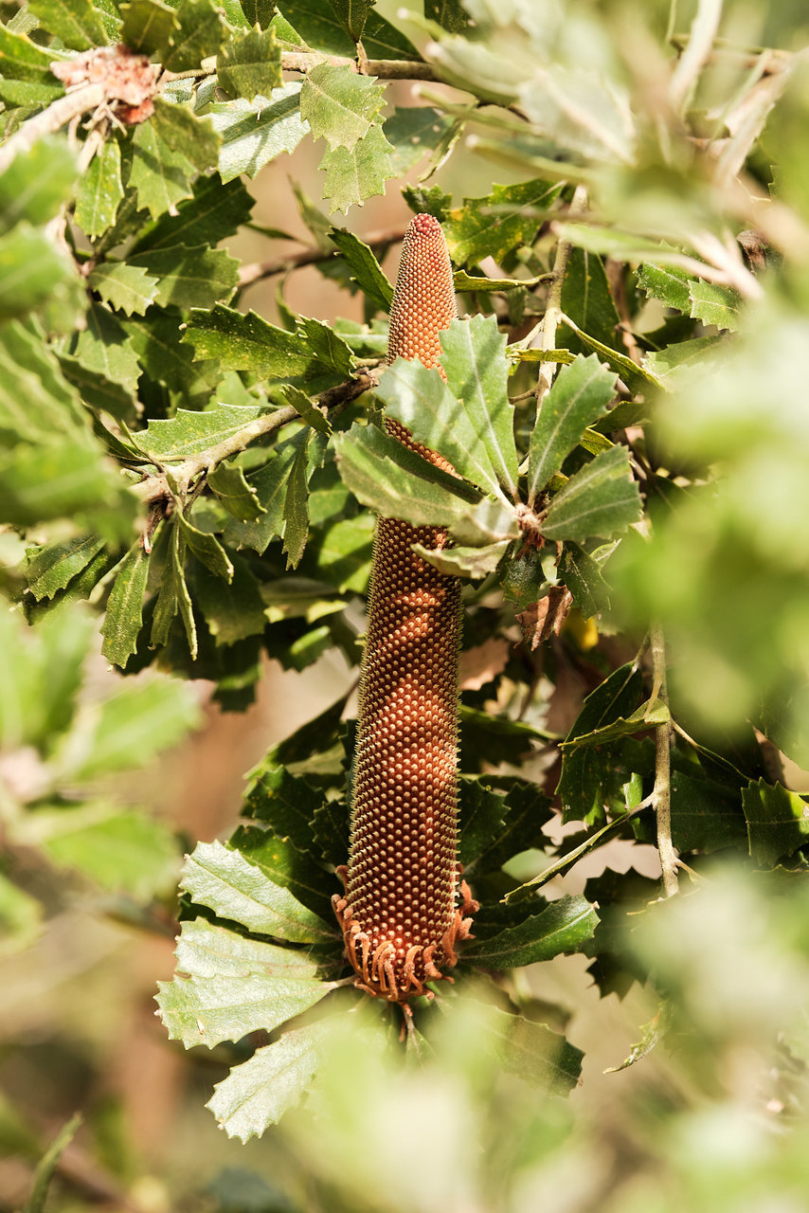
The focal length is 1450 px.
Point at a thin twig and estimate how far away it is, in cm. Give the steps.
Location: (663, 767)
Edges: (656, 624), (669, 896)
Span in the image = √((669 - 656)² + (896 - 624)²) = 272 px
Actual span ≈ 7.2 cm
Distance = focal length × actual span / span in the image = 1450 × 7.2 / 272 = 38.4 cm
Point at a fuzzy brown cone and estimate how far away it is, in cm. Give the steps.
Location: (407, 706)
Edges: (402, 997), (426, 215)
Span in the image = √((426 - 402)² + (997 - 215)²) = 782 px
Actual span ≈ 19.9 cm
Distance = focal length × actual span / span in the image = 1450 × 19.9 / 782 = 36.9 cm
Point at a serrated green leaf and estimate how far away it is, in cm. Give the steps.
Location: (483, 389)
Edges: (465, 320), (512, 495)
Span in the image = √((512 - 465)² + (495 - 320)²) = 181 px
Actual span ≈ 4.3 cm
Distance = focal length × actual span / span in the image = 1450 × 4.3 / 181 = 34.4 cm
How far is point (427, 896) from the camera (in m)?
0.36
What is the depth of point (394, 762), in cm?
36.5
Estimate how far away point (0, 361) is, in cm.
28.0
